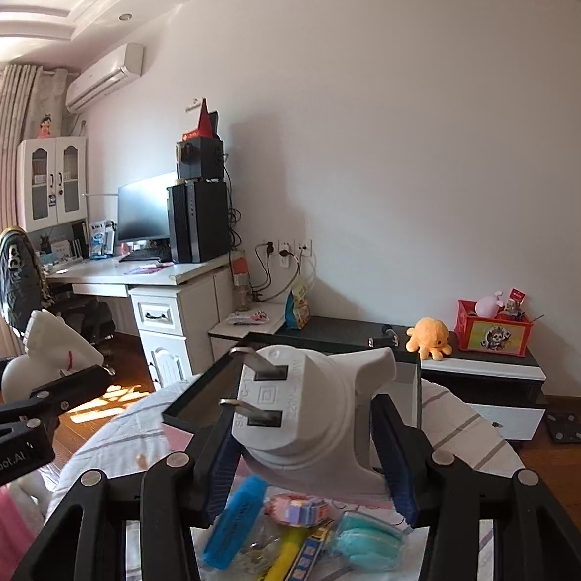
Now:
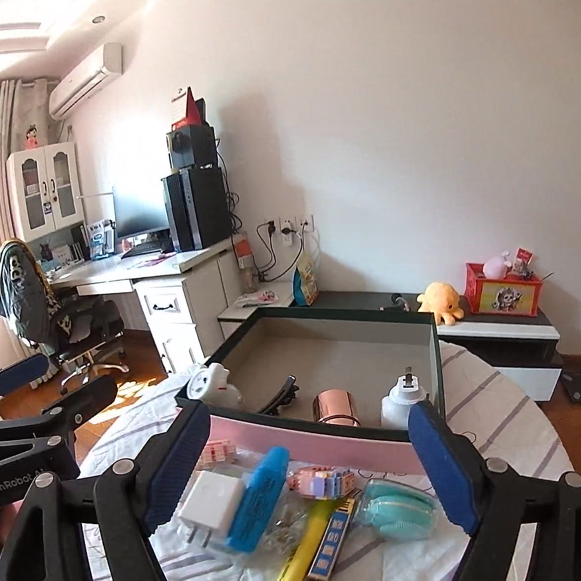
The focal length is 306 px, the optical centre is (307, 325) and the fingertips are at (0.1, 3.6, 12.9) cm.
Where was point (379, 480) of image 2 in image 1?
[352, 513]
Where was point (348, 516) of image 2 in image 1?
[321, 544]
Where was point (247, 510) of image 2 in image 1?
[224, 529]
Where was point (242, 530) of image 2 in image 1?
[218, 548]
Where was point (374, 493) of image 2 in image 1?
[347, 525]
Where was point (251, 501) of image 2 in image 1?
[229, 521]
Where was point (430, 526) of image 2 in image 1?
[397, 559]
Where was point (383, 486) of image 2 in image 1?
[356, 518]
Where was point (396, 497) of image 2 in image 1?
[367, 530]
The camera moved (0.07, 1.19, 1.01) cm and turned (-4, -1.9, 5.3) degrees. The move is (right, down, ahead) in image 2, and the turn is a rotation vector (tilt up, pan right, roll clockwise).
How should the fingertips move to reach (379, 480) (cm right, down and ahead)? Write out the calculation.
Same point in image 1: (352, 513)
Lens distortion: too large to triangulate
Depth by eye ≈ 20.2 cm
Right of the camera ≈ 5.4 cm
Down from the camera ≈ 11.6 cm
Offset = (right, down, depth) - fingertips = (5.4, 11.6, 20.2) - (0.1, 3.6, 12.9) = (5.3, 8.0, 7.3) cm
Would closing now pinch that exact spot? no
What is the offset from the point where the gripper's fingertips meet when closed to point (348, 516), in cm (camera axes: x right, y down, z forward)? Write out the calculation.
Same point in image 1: (321, 544)
Lens distortion: too large to triangulate
Depth by eye ≈ 20.7 cm
Right of the camera ≈ 3.3 cm
Down from the camera ≈ 15.2 cm
Offset = (right, down, depth) - fingertips = (3.3, 15.2, 20.7) - (0.1, 3.6, 12.9) = (3.2, 11.6, 7.8) cm
Would closing now pinch that exact spot? no
